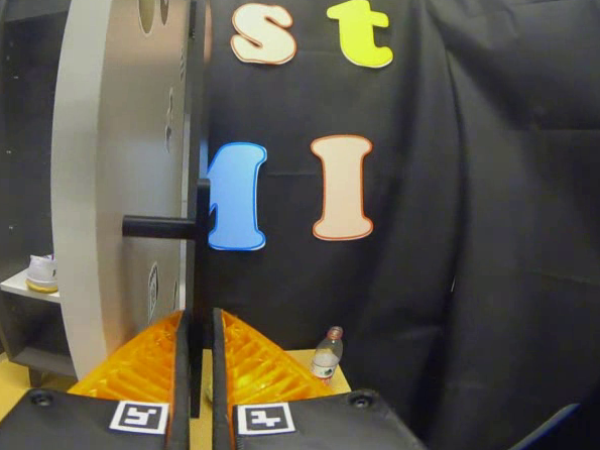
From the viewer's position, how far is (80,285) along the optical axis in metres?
0.091

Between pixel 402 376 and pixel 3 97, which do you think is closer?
pixel 3 97

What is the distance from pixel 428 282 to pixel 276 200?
0.555 meters

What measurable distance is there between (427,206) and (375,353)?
0.557 meters

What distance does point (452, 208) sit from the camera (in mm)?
919

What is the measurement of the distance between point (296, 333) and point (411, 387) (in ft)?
1.871

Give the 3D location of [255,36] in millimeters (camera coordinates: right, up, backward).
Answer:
(-93, 589, -768)

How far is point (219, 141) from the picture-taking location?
31.41 inches

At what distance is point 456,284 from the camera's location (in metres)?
0.939

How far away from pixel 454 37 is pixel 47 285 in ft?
4.113

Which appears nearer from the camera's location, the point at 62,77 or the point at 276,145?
the point at 62,77

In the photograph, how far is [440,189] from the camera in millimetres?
907

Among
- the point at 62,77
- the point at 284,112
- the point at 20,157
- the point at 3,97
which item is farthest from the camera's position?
the point at 284,112

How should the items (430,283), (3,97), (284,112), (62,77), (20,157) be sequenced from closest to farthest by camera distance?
(62,77) < (3,97) < (20,157) < (284,112) < (430,283)

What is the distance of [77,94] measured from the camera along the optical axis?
0.243ft

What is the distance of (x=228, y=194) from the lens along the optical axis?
817 mm

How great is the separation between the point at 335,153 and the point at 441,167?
32.4 centimetres

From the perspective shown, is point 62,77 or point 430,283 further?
point 430,283

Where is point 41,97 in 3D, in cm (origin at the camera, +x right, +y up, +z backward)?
(-53.1, 30.2, -48.7)

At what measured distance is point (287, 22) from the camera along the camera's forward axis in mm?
787

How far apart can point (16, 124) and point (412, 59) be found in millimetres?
1055

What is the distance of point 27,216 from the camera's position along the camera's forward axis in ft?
1.673

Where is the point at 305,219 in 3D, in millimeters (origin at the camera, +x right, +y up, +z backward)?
(14, 16, -890)
